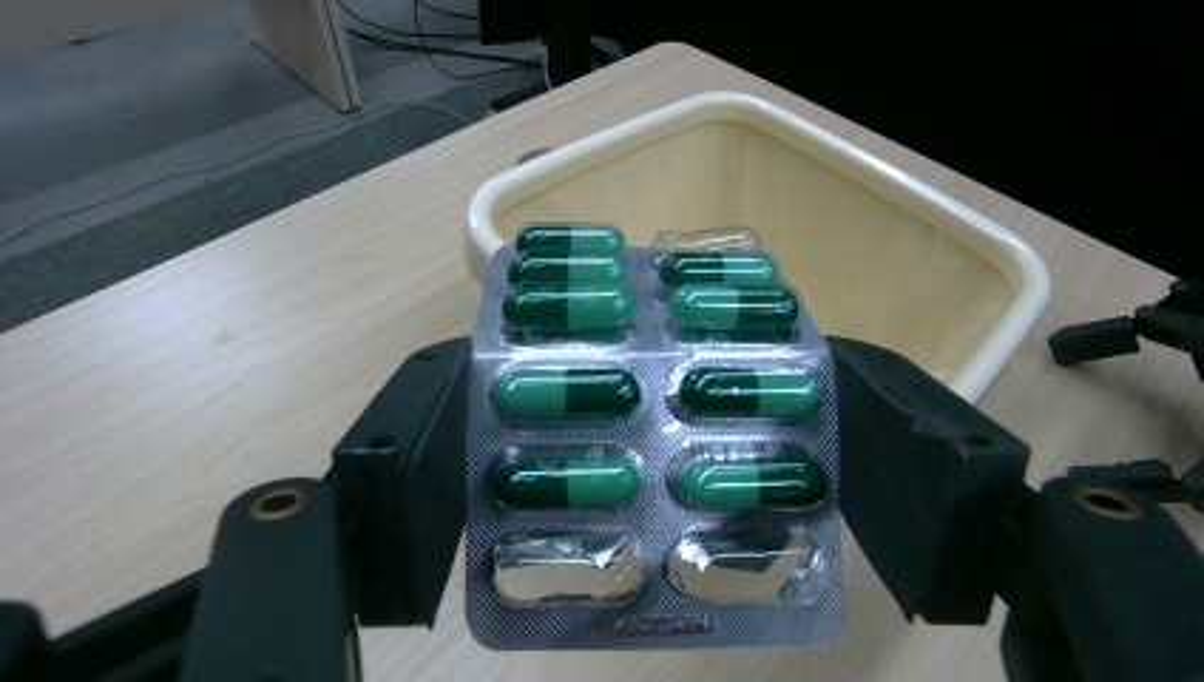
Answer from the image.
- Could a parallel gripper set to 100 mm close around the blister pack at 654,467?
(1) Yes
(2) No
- (1) Yes
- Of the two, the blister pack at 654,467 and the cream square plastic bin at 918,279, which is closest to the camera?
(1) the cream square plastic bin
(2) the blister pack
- (2) the blister pack
